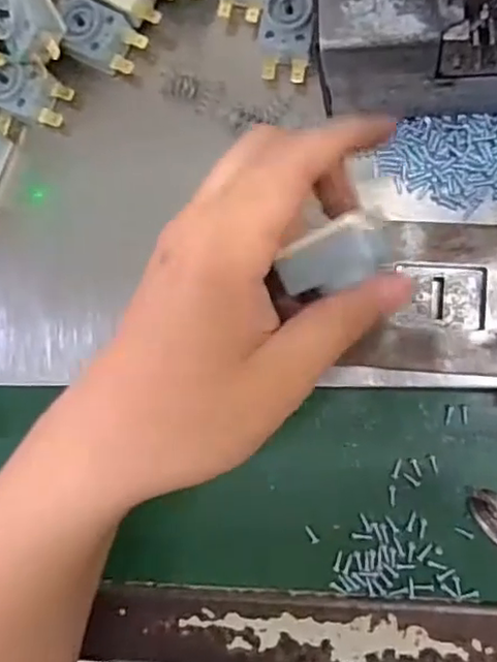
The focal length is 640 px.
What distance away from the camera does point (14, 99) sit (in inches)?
12.86

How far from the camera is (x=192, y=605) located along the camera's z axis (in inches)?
13.08

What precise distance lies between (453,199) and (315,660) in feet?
0.761

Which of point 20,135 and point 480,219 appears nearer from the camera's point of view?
point 480,219

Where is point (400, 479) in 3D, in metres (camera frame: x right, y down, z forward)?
(0.076, 0.073, 0.314)

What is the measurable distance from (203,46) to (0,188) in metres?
0.137

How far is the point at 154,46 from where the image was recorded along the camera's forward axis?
335 millimetres

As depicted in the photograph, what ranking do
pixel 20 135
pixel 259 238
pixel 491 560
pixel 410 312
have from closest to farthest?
1. pixel 259 238
2. pixel 410 312
3. pixel 491 560
4. pixel 20 135

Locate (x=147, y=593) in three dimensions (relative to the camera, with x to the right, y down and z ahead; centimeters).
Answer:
(-4.9, 13.2, 33.6)

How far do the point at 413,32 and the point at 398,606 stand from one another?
0.257 meters

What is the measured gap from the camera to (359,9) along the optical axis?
0.229 m

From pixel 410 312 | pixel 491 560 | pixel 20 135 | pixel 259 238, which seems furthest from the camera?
pixel 20 135

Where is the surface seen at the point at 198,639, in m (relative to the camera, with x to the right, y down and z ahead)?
(-0.023, 0.153, 0.330)

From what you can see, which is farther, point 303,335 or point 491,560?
point 491,560

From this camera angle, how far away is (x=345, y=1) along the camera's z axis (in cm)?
23.0

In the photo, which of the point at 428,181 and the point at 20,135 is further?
the point at 20,135

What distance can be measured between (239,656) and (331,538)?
0.241 feet

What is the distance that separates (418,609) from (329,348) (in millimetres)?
167

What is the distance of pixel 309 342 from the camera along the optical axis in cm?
21.4

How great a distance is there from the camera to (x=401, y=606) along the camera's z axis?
1.019 feet

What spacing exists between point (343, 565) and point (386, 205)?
177 millimetres

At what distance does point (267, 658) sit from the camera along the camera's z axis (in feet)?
1.059

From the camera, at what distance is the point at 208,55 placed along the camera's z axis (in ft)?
1.196
